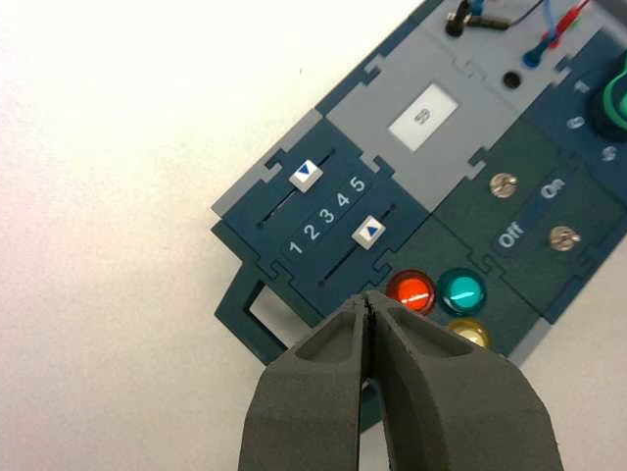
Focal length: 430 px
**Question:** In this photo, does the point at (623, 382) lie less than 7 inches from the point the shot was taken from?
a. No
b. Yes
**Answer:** a

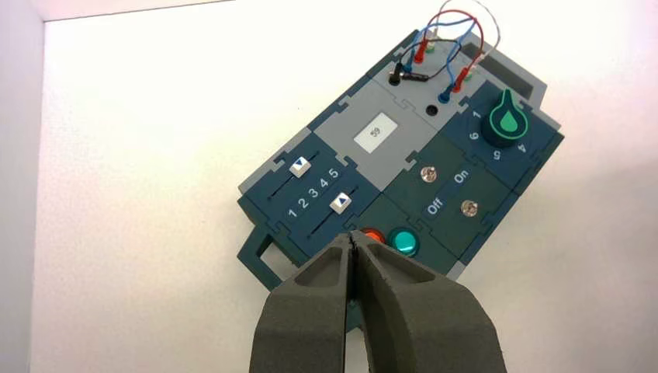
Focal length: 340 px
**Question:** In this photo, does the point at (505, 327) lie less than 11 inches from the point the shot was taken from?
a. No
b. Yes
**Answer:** a

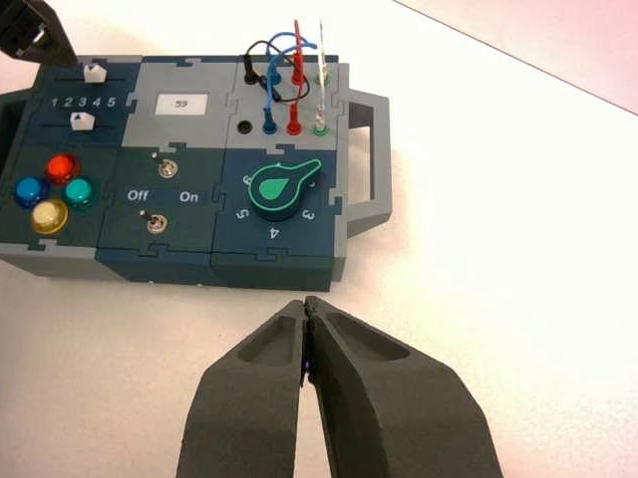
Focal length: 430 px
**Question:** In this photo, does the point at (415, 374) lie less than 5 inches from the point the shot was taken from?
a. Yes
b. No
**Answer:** a

